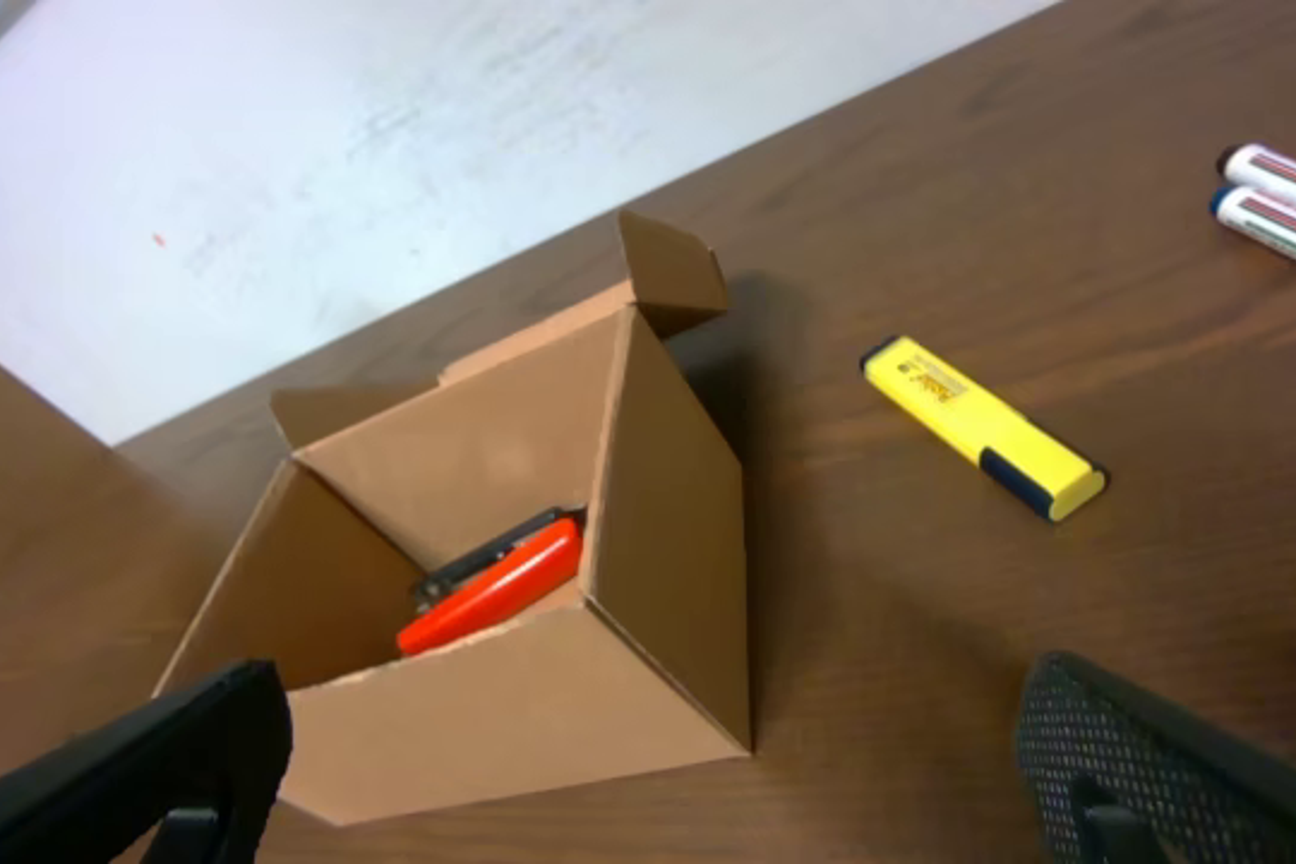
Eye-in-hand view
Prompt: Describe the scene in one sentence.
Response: An open cardboard box with a red and a black object inside sits on a brown wood-grain table, with a yellow highlighter and two white markers to its right and gripper jaws at the bottom edge.

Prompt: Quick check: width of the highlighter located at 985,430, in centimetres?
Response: Approximately 2.5 cm.

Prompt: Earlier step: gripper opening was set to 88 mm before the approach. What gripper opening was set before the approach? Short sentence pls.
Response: The gripper opening was set to 88 mm.

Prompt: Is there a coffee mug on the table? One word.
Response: No

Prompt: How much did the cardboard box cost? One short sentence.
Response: The photo can't tell me what the box cost.

